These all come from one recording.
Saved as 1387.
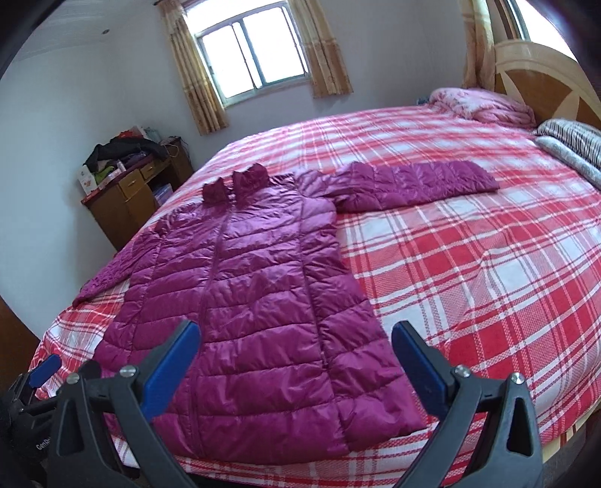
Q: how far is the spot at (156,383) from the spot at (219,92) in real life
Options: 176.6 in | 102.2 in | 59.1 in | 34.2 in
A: 102.2 in
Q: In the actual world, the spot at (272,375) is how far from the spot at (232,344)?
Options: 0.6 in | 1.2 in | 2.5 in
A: 2.5 in
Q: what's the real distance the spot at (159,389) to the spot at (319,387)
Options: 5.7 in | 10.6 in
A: 5.7 in
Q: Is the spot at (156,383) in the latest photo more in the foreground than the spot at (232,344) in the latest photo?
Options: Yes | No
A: Yes
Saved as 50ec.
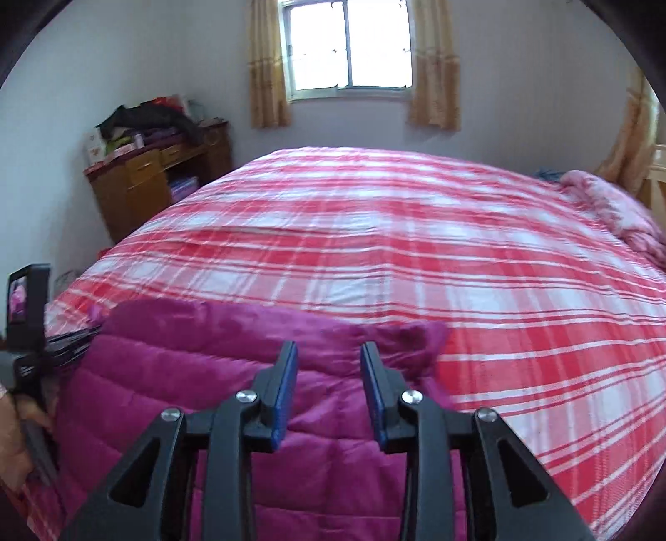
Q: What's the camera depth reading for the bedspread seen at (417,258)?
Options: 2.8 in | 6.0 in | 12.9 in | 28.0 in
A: 12.9 in
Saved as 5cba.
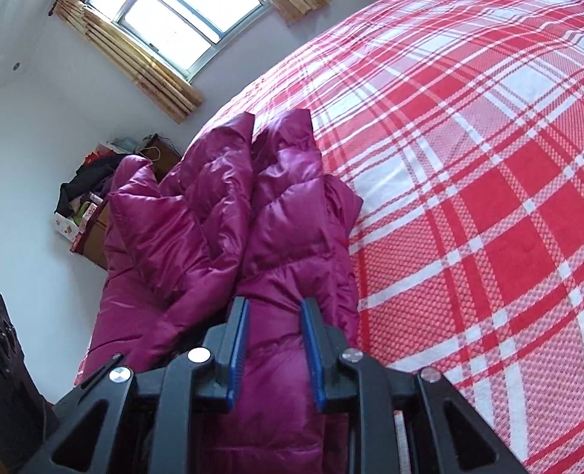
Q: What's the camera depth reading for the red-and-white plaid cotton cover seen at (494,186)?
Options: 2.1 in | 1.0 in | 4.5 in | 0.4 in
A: 4.5 in
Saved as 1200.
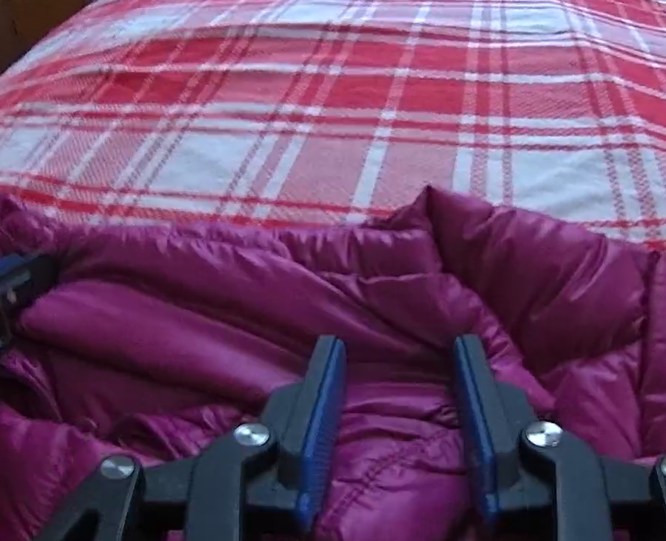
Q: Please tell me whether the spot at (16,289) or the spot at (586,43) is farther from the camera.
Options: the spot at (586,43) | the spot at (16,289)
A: the spot at (586,43)
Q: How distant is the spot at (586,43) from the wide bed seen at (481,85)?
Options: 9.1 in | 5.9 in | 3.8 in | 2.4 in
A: 3.8 in
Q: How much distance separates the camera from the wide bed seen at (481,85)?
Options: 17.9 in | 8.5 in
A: 8.5 in
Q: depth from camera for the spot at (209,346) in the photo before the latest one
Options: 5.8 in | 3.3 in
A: 3.3 in
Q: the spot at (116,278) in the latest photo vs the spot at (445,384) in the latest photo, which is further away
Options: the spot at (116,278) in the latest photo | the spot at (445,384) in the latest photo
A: the spot at (116,278) in the latest photo
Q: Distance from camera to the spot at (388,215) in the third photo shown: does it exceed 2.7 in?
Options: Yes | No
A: Yes
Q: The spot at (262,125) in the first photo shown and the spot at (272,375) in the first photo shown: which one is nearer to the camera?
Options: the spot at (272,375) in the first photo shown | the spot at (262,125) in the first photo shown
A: the spot at (272,375) in the first photo shown
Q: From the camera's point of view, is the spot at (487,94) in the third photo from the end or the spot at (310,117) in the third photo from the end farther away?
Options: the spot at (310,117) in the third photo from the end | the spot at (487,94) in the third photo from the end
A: the spot at (310,117) in the third photo from the end
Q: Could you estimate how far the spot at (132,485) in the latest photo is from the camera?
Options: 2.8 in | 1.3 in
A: 2.8 in
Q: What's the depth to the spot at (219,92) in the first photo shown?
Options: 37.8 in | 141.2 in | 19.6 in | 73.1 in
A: 73.1 in
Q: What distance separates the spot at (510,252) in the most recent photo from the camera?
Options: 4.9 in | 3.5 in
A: 4.9 in
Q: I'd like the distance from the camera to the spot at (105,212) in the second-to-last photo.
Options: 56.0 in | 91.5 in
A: 56.0 in
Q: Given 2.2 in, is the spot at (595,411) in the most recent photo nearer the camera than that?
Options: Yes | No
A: No
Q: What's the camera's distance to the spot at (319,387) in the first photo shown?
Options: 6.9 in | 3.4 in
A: 6.9 in
